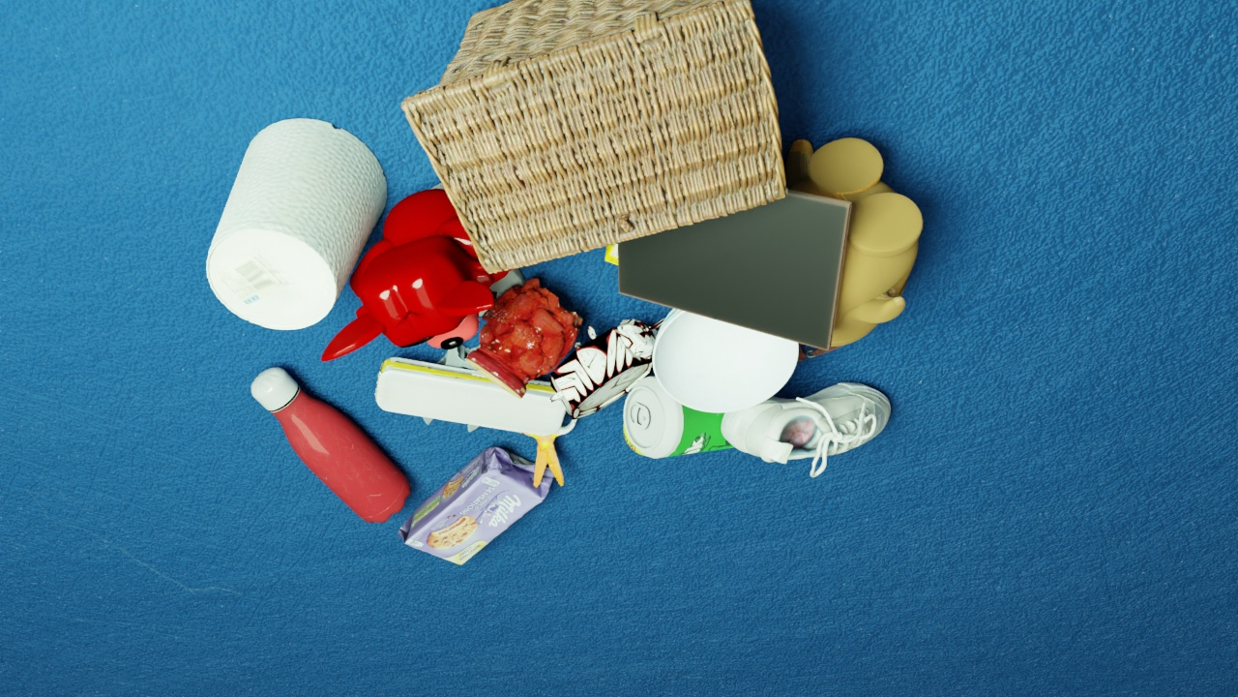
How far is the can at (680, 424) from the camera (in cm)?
97.9
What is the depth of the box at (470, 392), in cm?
98.9
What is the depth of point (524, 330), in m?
0.86
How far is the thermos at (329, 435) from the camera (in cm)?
104.0
